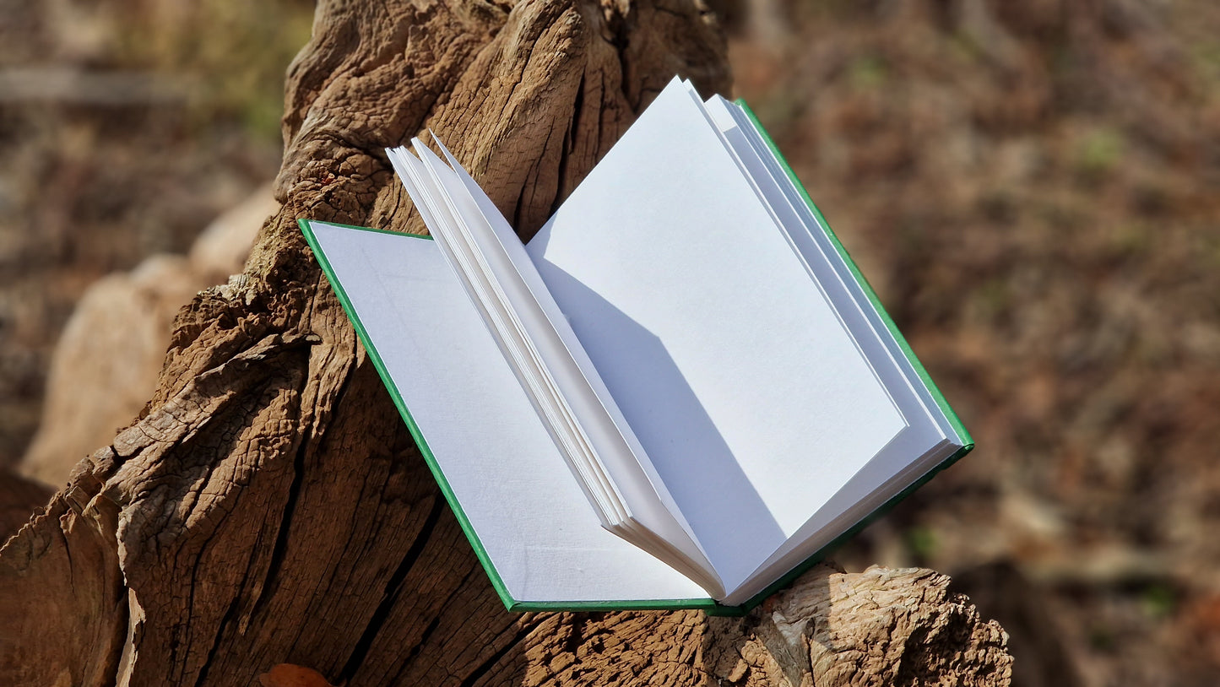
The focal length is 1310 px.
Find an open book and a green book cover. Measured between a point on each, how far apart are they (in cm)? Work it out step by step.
Open book: pixel (642, 367), depth ≈ 52.0 cm
Green book cover: pixel (641, 605), depth ≈ 47.8 cm
Offset across the image ≈ 8.6 cm
Depth offset = 52.0 − 47.8 = 4.2 cm
Distance = √(offset across the image² + depth offset²) = √(8.6² + 4.2²) = 9.6 cm
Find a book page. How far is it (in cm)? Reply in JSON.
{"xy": [714, 334], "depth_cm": 51.1}
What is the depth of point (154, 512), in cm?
51.6
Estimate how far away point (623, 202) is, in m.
0.555
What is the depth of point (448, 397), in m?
0.510
